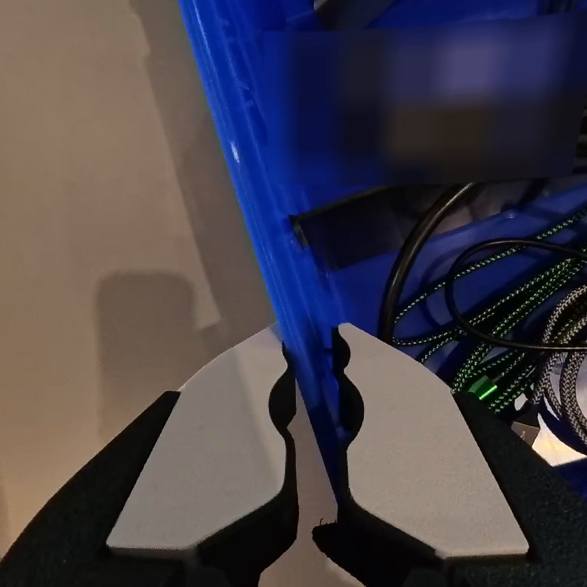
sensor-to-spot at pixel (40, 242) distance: 10 inches
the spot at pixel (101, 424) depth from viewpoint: 9 inches
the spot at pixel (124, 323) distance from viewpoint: 9 inches
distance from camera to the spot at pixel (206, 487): 3 inches
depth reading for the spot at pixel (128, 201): 9 inches
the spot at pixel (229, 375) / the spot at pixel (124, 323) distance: 6 inches
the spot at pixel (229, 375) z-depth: 4 inches
